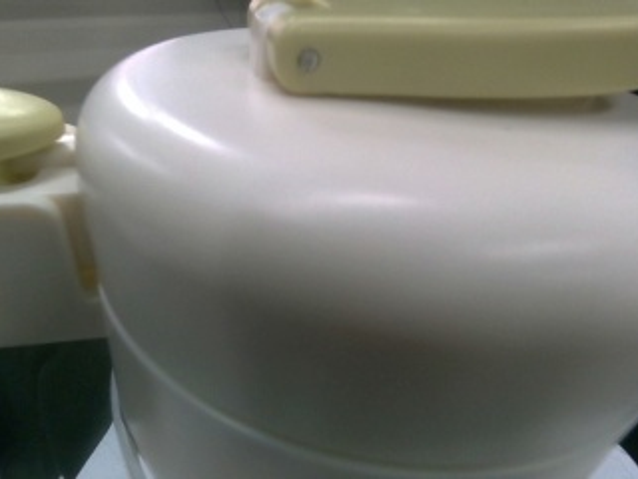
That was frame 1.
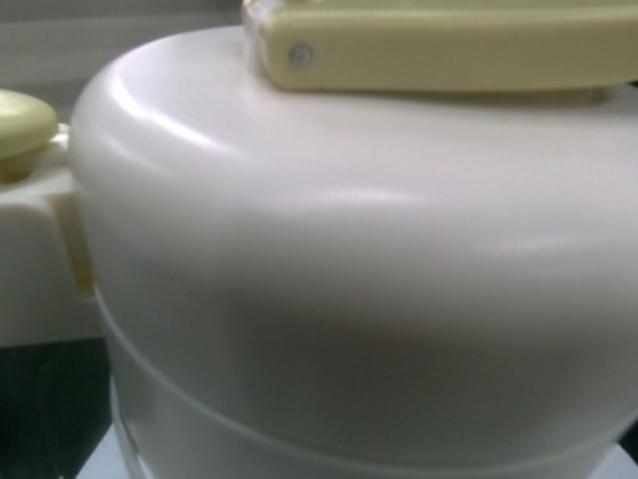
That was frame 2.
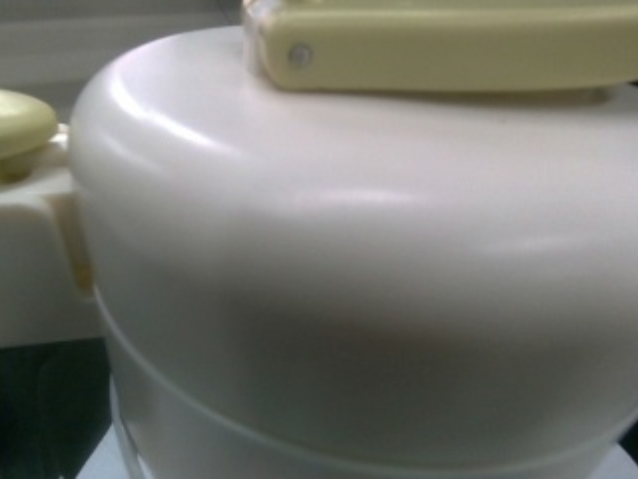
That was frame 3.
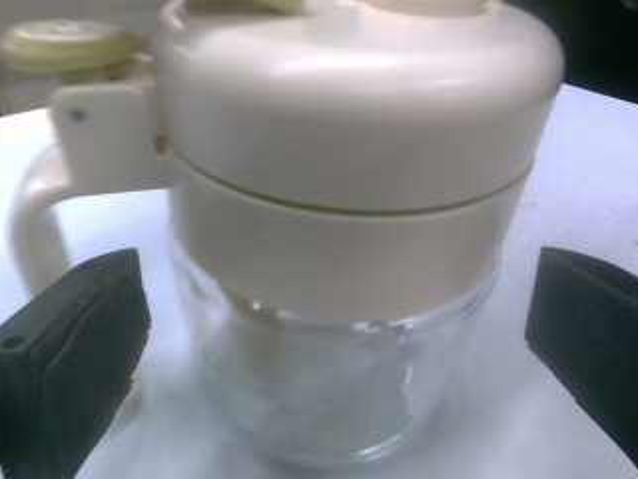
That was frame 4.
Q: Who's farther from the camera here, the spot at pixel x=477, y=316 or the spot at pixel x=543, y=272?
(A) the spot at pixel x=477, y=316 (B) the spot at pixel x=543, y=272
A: A
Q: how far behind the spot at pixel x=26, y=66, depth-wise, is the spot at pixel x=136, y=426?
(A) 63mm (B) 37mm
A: A
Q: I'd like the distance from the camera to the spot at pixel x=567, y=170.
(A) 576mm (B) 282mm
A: B
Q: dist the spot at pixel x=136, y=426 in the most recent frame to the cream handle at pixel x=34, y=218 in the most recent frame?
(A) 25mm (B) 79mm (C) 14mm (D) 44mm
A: B
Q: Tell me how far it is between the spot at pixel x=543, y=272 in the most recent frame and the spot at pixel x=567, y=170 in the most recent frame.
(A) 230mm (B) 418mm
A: A
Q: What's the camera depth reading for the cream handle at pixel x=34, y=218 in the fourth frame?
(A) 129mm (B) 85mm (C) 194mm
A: B
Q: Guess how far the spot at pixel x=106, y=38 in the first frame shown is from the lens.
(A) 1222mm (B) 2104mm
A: A
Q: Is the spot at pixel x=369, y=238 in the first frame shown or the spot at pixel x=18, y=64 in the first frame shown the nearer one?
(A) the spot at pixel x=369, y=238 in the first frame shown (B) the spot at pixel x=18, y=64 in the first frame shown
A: A
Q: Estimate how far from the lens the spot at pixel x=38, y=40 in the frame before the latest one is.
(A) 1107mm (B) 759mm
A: A
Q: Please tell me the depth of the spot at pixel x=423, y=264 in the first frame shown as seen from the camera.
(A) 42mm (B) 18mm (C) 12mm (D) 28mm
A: A
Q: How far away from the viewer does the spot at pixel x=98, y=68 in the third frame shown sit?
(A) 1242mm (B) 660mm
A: A
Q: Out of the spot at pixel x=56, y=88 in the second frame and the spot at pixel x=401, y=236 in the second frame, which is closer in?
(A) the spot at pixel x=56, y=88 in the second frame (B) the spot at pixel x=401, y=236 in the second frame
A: B
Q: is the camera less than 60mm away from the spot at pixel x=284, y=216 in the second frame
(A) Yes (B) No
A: A
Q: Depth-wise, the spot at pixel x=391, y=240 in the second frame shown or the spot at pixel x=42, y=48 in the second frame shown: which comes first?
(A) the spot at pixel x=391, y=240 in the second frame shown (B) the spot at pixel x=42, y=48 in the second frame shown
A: A
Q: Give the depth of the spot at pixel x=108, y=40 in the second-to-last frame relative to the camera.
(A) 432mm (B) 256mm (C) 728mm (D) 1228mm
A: D
